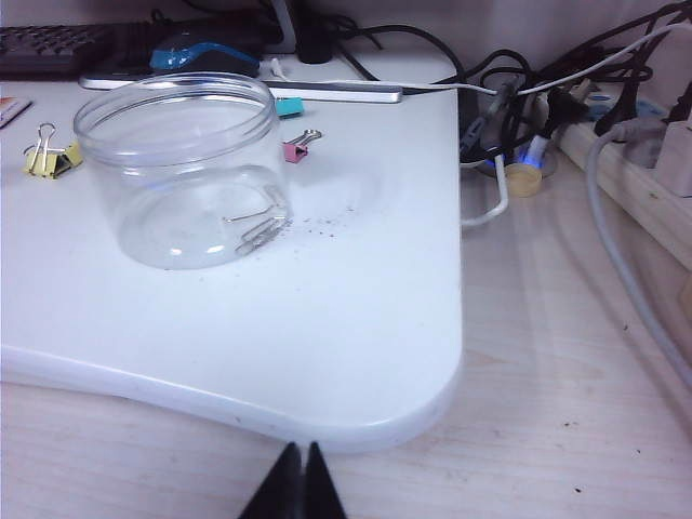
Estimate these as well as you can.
the spot at pixel (391,438) camera depth = 18.5 cm
range offset the spot at pixel (43,47) behind the spot at pixel (549,400) = 23.2 cm
lens-to-spot at pixel (36,41) distance = 50.3 cm
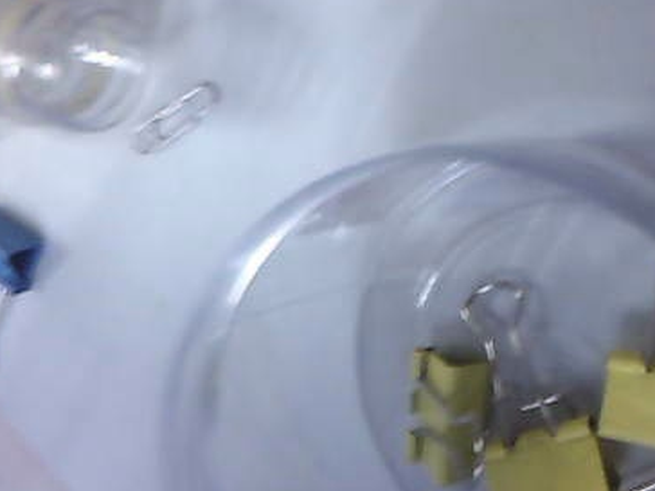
the spot at pixel (423,348) camera depth = 18.8 cm
lens-to-spot at pixel (112,96) distance = 20.9 cm
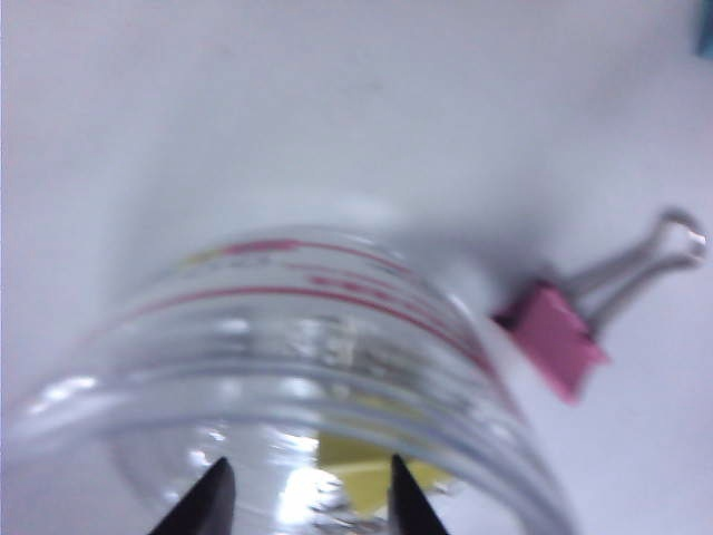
the spot at pixel (354,93) camera depth = 10.7 cm
lens-to-spot at pixel (675,198) distance = 11.7 cm
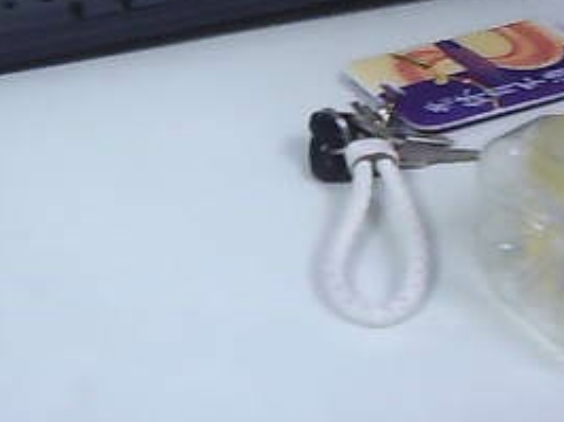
the spot at pixel (535,302) camera depth = 27.5 cm
lens-to-spot at pixel (285,181) distance = 35.4 cm
